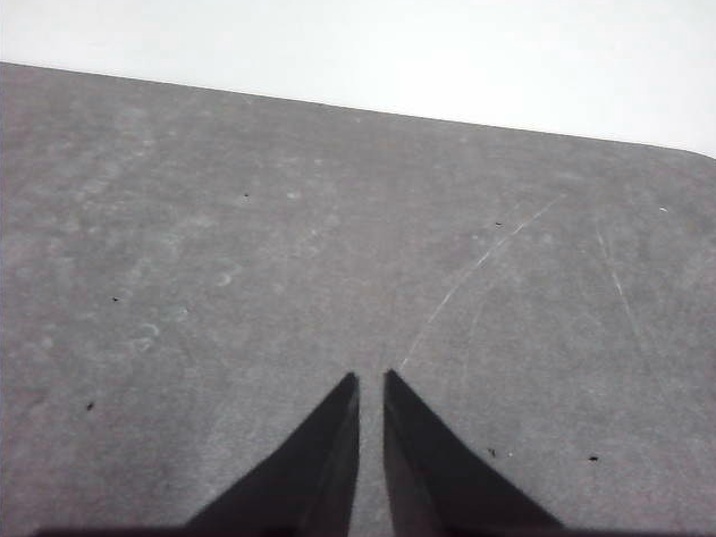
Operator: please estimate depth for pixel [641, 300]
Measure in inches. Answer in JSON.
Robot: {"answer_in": 15.3}
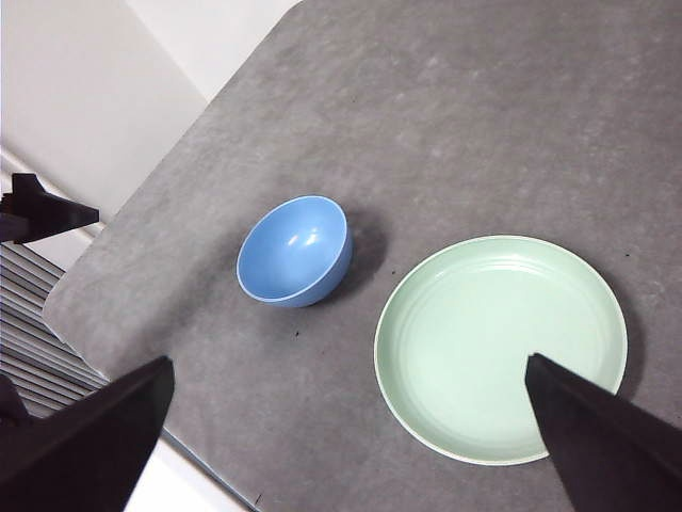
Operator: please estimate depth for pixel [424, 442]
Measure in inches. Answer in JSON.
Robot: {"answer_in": 14.8}
